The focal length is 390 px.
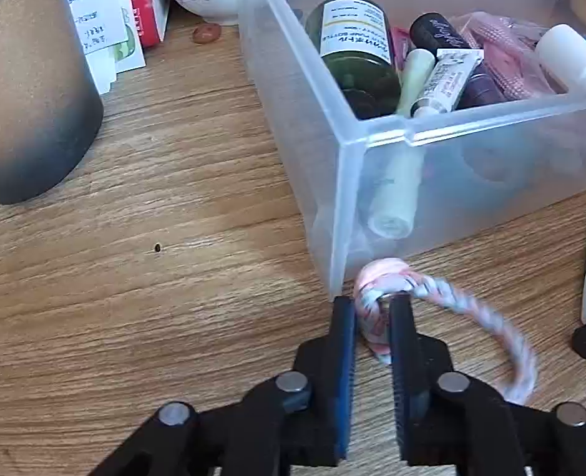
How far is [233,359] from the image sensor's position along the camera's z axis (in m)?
0.126

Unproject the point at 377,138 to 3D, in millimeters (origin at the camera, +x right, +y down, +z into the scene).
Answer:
(16, -19, 71)

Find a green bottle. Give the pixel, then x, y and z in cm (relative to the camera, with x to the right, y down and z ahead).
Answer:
(356, 46), at (2.1, -7.1, 13.0)

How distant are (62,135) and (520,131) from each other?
186 mm

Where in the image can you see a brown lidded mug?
[0,83]

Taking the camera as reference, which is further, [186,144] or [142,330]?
[186,144]

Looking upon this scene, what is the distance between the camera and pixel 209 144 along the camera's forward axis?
7.07 inches

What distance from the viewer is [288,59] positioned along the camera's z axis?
0.096m

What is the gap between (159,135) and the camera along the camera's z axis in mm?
185

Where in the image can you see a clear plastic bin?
(530, 121)

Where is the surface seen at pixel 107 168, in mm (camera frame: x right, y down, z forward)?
(-95, -32, 175)

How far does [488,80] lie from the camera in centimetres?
16.4

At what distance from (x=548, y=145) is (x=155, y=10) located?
22.4cm

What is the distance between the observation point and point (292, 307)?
0.135 m

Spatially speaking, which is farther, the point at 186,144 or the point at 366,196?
the point at 186,144

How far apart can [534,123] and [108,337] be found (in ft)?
0.514

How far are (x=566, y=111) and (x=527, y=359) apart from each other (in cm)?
8.8

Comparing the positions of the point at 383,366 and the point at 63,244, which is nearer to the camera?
the point at 383,366

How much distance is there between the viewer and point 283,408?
0.241 feet

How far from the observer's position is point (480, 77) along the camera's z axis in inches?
6.47

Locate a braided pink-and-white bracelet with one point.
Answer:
(499, 327)
